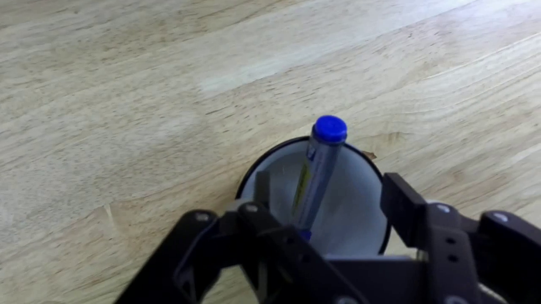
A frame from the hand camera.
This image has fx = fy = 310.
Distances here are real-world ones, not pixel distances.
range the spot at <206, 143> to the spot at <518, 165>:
29.9 centimetres
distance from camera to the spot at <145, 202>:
24.8 centimetres
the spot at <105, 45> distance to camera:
24.7 centimetres
